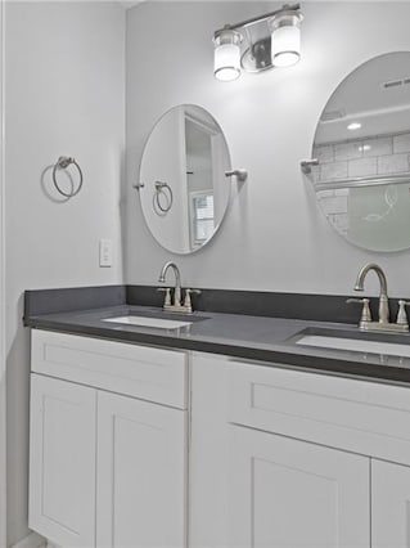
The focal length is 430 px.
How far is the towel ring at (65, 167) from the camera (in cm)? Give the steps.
Opposite edges: (67, 156), (67, 199)
True size ≈ 17.7 cm
Size in the image = 199 − 156 = 43 px
Depth = focal length × true size ÷ size in the image = 430 × 17.7 ÷ 43 = 177.0 cm
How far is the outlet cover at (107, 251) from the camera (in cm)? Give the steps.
Opposite edges: (106, 238), (106, 267)
True size ≈ 13.7 cm
Size in the image = 267 − 238 = 29 px
Depth = focal length × true size ÷ size in the image = 430 × 13.7 ÷ 29 = 203.1 cm
